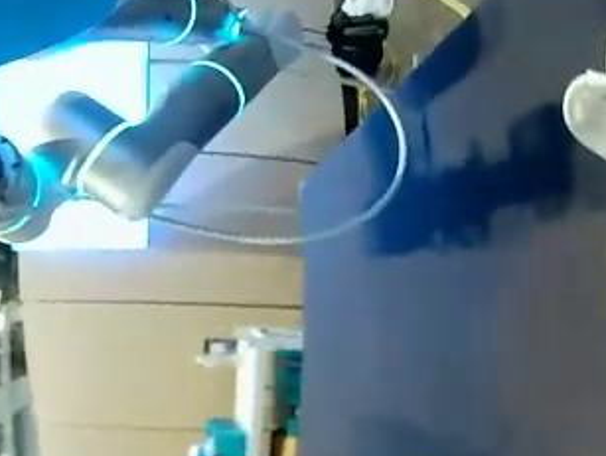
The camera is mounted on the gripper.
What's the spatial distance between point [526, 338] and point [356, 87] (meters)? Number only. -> 2.32
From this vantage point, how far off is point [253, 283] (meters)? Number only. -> 2.23
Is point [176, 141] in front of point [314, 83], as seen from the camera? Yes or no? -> Yes.
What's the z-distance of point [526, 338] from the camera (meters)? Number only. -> 0.36
